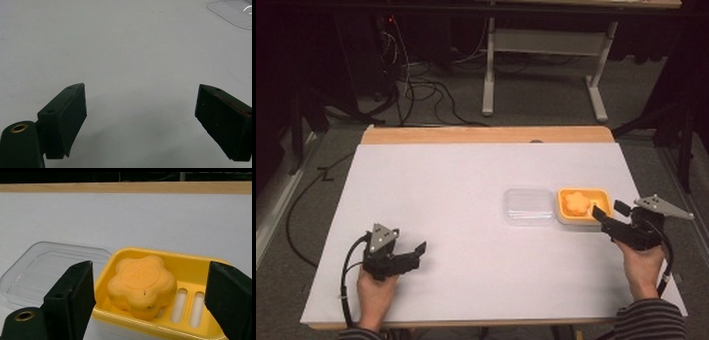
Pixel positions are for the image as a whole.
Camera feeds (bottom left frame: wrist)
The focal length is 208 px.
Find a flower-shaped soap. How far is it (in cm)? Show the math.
Position in the image: (142, 285)
Endpoints: (116, 270), (172, 300)
Size in pixels = sqrt((172 - 116)^2 + (300 - 270)^2) = 64 px
Physical size: about 6.0 cm
Depth = focal length * physical size / size in pixels = 208 * 6.0 / 64 = 19.5 cm
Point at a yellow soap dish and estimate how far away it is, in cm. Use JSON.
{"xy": [169, 333], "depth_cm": 15.8}
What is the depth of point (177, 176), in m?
1.588
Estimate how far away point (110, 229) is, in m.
0.326
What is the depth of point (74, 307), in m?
0.071
